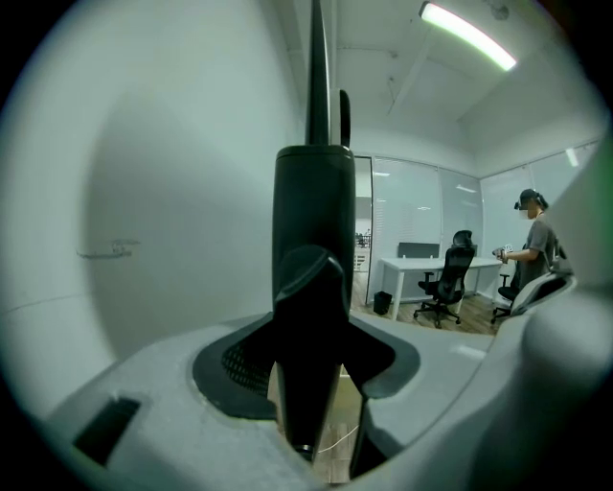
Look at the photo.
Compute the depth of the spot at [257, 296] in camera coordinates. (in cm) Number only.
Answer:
83.7
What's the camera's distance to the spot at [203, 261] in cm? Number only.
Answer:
45.4
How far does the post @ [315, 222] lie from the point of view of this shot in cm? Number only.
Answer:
7.7
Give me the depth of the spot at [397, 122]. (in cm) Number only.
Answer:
187.3
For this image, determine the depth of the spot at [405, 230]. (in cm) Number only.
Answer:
200.0
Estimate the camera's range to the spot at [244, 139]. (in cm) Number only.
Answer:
62.1
